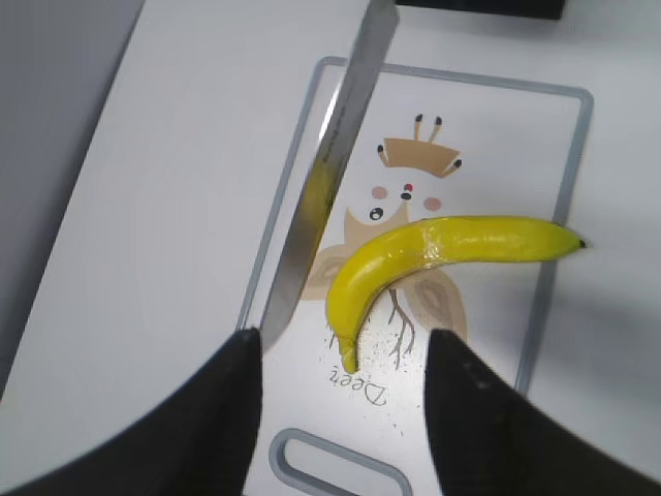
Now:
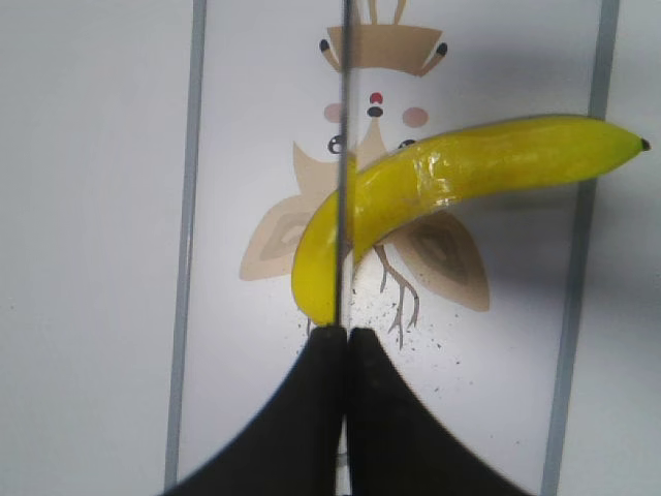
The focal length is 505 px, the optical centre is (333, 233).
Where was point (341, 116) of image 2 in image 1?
[382, 195]
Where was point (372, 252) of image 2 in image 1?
[387, 292]
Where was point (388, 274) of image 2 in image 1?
[396, 311]
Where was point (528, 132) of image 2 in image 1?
[502, 223]
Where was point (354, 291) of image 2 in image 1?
[369, 320]
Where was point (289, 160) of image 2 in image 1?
[341, 220]
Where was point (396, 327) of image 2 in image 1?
[395, 352]
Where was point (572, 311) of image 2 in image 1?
[526, 362]
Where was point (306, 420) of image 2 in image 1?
on the gripper
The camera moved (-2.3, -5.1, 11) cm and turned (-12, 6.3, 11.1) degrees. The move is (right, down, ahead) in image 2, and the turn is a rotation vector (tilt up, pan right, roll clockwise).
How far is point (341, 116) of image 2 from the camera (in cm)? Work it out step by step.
In image 1: (382, 195)
Lens distortion: small
Without the rotation = (382, 195) rotated by (12, -6.3, -11.1) degrees = (308, 82)
Parallax in y = 82 − 116 = -34 px
Pixels from centre = 82 − 233 = -151 px
Depth = (focal length × move down − pixels from centre × move ahead) ÷ parallax = (505 × (-5.1) − (-151) × 11) ÷ (-34) = (-2575.5 − (-1661)) ÷ (-34) = -914.5 ÷ (-34) = 26.9 cm
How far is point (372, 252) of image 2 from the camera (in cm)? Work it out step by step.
In image 1: (387, 292)
Lens distortion: small
Without the rotation = (387, 292) rotated by (12, -6.3, -11.1) degrees = (331, 180)
Parallax in y = 180 − 252 = -72 px
Pixels from centre = 180 − 233 = -53 px
Depth = (focal length × move down − pixels from centre × move ahead) ÷ parallax = (505 × (-5.1) − (-53) × 11) ÷ (-72) = (-2575.5 − (-583)) ÷ (-72) = -1992.5 ÷ (-72) = 27.7 cm
